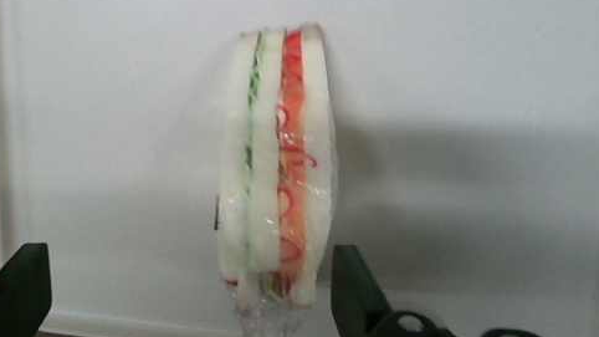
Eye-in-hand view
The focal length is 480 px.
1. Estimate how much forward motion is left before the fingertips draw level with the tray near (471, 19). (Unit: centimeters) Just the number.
10.7
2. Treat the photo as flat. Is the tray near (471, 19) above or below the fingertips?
above
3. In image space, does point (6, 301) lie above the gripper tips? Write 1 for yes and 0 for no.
0
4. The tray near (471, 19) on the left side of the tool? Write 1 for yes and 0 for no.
0
